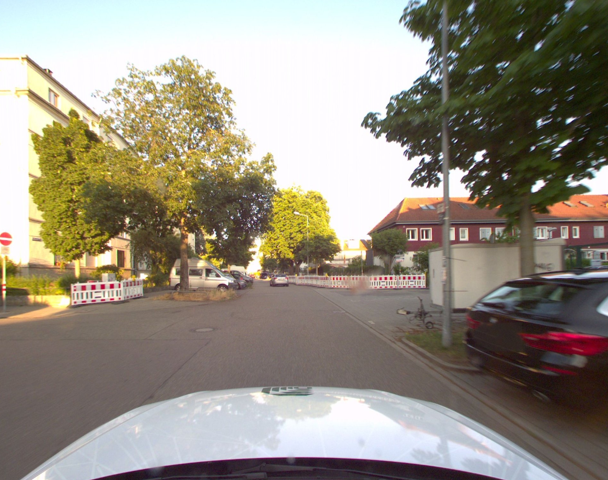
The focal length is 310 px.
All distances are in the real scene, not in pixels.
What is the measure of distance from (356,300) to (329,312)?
15.8 feet

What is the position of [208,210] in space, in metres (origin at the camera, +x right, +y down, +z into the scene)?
(-4.88, -1.45, 15.53)

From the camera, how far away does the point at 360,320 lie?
9.71m

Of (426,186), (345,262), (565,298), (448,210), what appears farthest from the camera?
(345,262)

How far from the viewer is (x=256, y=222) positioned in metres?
21.3

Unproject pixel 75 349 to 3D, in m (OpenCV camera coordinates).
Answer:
(-4.68, 2.19, 5.83)

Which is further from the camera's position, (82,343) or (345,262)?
(345,262)

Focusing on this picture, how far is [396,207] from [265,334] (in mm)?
31957

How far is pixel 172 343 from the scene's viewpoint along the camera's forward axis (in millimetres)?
6289

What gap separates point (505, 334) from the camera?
3501mm

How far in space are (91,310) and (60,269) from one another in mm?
12347

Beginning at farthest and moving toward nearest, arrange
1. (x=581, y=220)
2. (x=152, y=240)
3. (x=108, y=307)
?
(x=581, y=220), (x=152, y=240), (x=108, y=307)

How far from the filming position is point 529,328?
10.5 feet

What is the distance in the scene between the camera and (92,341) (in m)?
6.64

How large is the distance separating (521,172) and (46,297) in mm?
18089

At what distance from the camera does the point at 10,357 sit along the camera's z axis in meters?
5.30

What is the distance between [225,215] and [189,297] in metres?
5.48

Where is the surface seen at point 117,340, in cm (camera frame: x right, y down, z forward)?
(-432, 228, 667)

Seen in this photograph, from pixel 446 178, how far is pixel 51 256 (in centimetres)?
2613

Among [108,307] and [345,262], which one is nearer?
[108,307]

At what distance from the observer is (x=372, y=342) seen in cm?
660

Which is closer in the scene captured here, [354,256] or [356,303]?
[356,303]

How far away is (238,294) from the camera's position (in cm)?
2206
